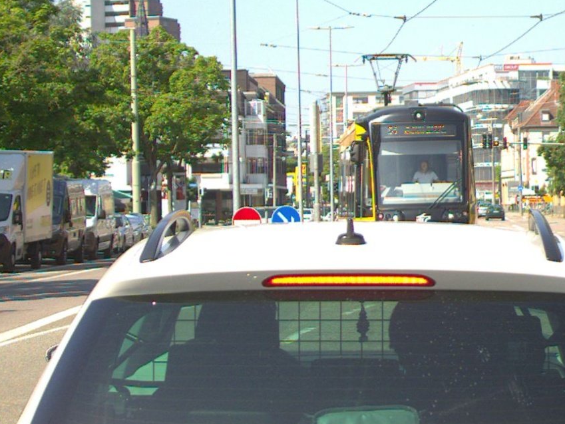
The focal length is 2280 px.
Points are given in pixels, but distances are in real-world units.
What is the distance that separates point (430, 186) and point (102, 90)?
28.2 m

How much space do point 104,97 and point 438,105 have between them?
87.9ft

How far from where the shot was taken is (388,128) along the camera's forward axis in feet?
159

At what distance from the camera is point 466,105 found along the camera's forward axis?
4843 cm

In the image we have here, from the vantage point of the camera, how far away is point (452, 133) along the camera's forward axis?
47.8 m

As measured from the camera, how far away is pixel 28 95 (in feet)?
219

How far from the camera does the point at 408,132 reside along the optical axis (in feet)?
157

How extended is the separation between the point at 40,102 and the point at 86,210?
9084 millimetres

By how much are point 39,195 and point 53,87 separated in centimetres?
818

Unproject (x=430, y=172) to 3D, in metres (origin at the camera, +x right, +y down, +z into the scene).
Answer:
(3.19, -0.85, 49.04)

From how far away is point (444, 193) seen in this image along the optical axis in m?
48.2

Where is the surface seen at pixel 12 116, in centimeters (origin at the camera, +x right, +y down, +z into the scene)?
(-760, -268, 6495)

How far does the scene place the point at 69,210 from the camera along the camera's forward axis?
208ft

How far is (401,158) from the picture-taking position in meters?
50.1

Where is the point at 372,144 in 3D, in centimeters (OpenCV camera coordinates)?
(193, -144, 4875)

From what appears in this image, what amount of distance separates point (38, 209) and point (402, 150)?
13.4 m

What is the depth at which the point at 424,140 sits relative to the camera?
4786cm
